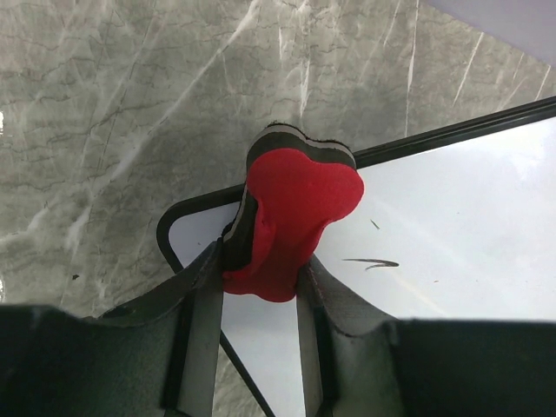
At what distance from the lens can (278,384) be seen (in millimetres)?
203

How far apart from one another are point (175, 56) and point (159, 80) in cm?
1.4

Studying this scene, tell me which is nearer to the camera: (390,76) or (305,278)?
(305,278)

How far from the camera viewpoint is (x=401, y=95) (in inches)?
9.89

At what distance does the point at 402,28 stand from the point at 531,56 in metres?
0.20

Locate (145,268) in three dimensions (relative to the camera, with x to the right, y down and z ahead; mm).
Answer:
(-69, 31, 179)

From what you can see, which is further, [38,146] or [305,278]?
[38,146]

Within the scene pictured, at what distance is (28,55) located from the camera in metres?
0.13

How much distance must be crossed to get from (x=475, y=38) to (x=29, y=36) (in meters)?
0.31

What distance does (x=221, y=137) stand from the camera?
18.3 centimetres

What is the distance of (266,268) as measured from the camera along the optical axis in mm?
127

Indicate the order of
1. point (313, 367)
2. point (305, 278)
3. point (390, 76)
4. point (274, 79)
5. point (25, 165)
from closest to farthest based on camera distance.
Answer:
1. point (313, 367)
2. point (305, 278)
3. point (25, 165)
4. point (274, 79)
5. point (390, 76)

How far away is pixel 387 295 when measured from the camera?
159 mm

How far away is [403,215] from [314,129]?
98 millimetres

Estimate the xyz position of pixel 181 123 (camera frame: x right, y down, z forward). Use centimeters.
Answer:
(-4.8, -4.3, 17.0)

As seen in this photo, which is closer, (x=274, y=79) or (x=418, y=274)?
(x=418, y=274)

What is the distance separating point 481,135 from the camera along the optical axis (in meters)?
0.12

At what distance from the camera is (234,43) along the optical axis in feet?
0.57

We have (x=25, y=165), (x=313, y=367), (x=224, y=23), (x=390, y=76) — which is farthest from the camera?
(x=390, y=76)

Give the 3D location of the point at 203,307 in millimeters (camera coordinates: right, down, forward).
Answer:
(-21, 28, 99)

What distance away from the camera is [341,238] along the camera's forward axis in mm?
146

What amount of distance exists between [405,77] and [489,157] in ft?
0.49

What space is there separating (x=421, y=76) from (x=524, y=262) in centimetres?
17.0
